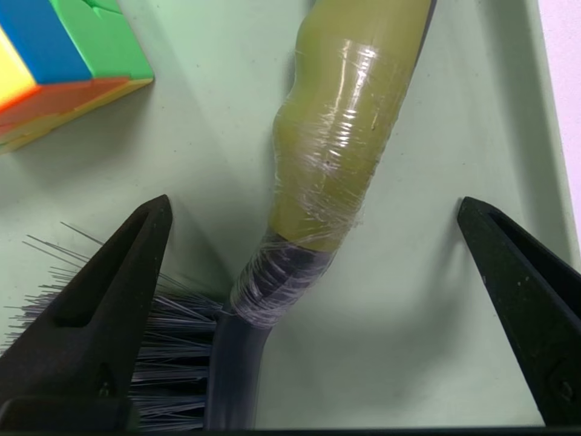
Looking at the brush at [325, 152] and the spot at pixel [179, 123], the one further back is the spot at pixel [179, 123].
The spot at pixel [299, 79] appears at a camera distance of 9.5 cm.
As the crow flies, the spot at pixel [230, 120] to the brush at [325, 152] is 4.0 cm.
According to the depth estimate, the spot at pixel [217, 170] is 12.5 cm from the camera.
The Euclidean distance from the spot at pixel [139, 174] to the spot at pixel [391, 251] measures 8.8 cm.
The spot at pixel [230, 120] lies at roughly 11.9 cm from the camera.
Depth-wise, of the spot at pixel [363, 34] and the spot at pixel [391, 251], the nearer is the spot at pixel [363, 34].
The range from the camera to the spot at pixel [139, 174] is 12.6 cm.
